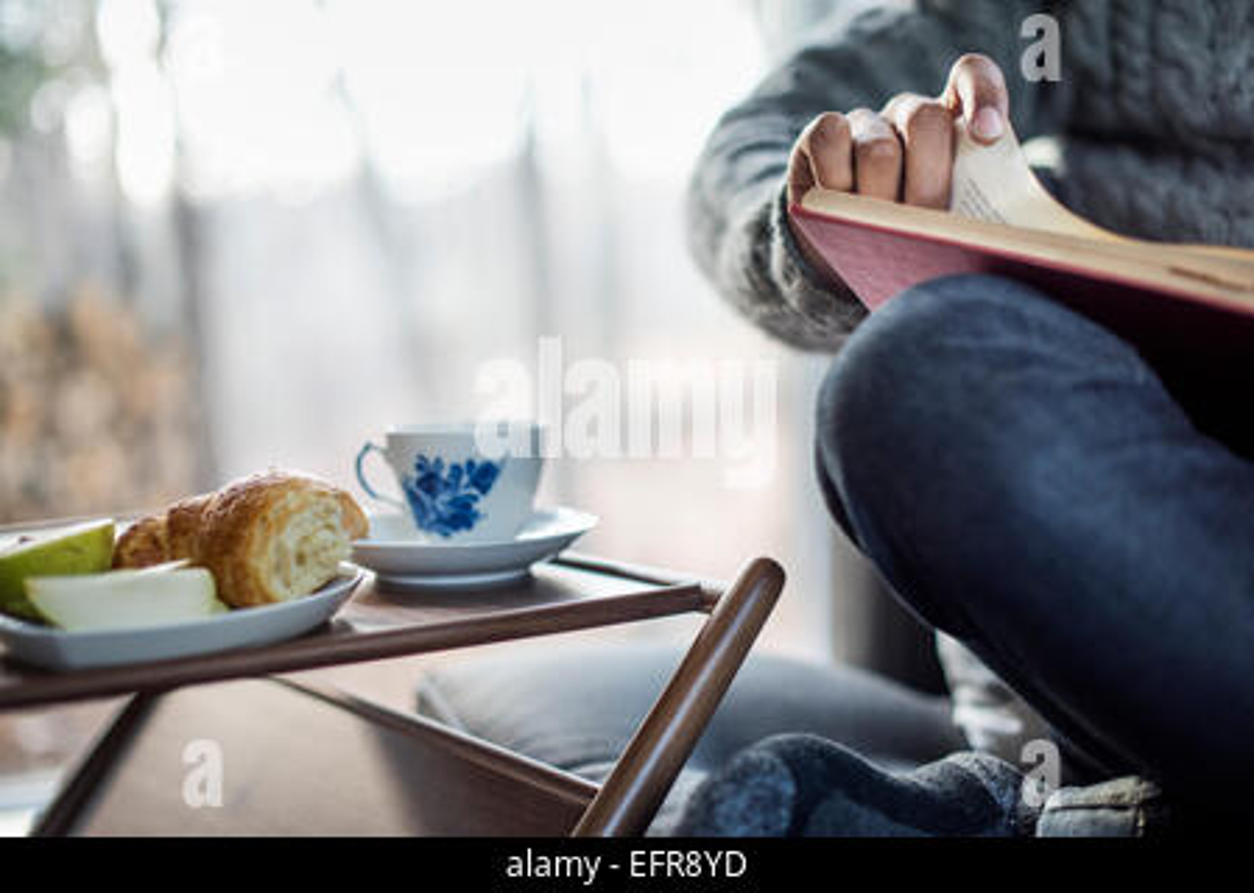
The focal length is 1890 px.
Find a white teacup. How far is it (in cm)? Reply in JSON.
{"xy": [462, 478], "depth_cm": 106.0}
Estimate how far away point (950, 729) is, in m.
1.414
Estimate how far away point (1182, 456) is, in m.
0.852
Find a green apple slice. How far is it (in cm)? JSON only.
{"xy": [127, 598], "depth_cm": 88.3}
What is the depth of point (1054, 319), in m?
0.875
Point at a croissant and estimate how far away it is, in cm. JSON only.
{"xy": [255, 537], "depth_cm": 92.7}
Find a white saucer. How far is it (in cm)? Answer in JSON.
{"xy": [467, 556], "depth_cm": 103.2}
